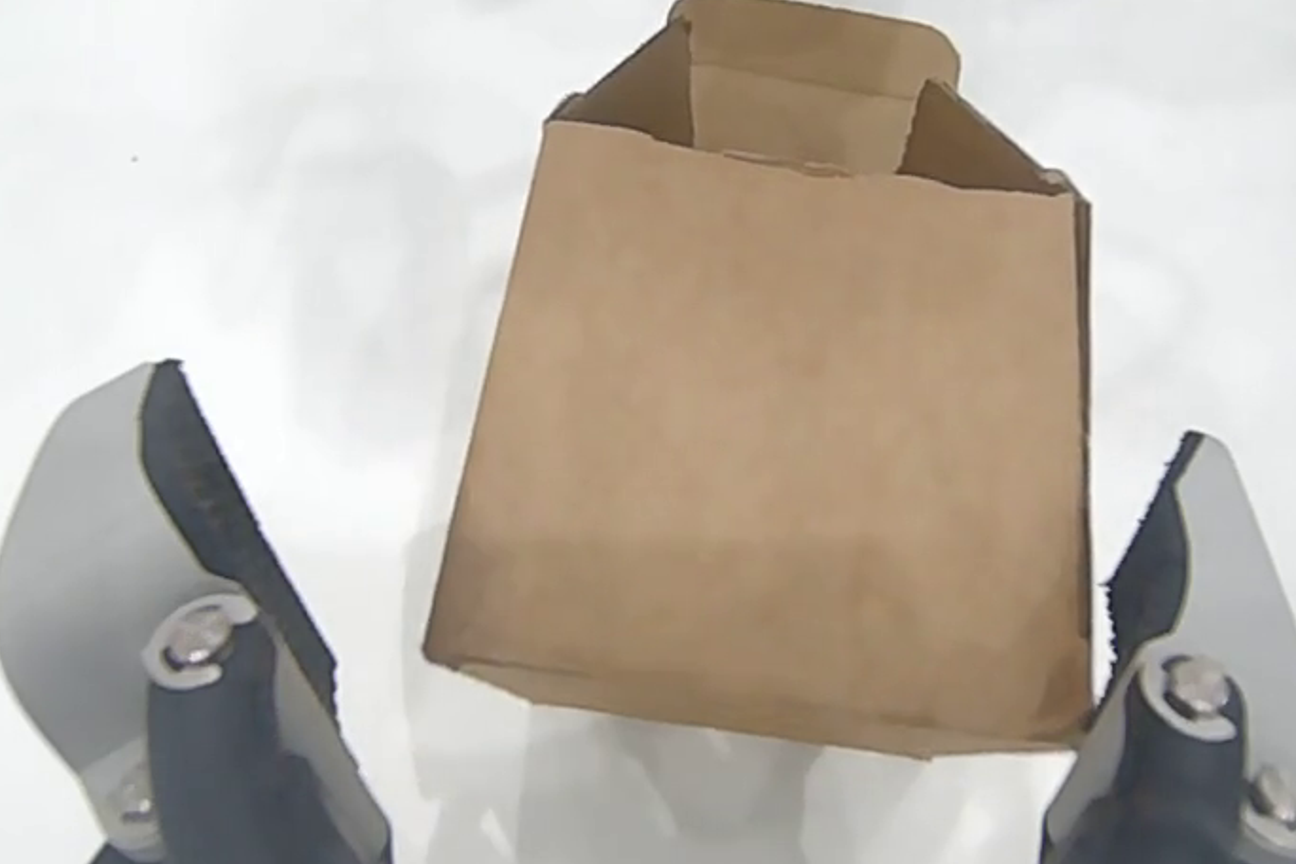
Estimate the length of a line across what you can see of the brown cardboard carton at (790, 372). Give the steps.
Actual size ≈ 8.0 cm
Edge pixels: (497, 327), (1088, 418)
Apparent size = √((1088 − 497)² + (418 − 327)²) = 598 px
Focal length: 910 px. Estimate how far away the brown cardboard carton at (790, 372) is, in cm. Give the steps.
Depth = focal length × actual size ÷ apparent size = 910 × 8.0 ÷ 598 = 12.2 cm
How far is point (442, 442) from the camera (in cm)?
20.2
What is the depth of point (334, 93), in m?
0.236
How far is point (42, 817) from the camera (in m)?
0.169
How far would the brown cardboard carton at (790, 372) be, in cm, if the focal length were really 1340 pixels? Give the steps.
Depth = focal length × actual size ÷ apparent size = 1340 × 8.0 ÷ 598 = 17.9 cm
